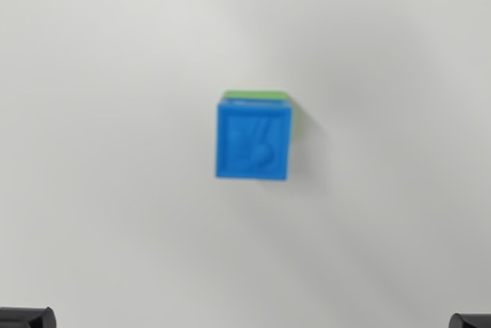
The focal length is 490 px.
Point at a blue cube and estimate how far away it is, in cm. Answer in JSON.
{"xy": [253, 119], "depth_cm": 35.7}
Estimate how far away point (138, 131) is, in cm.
45.9
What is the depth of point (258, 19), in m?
0.43
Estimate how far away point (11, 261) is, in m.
0.49
